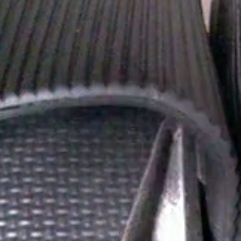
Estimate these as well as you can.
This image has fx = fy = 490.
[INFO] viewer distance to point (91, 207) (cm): 16.1
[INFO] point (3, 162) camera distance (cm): 17.3
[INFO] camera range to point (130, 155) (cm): 16.4
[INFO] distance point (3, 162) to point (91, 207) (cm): 3.6
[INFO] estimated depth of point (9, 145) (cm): 17.5
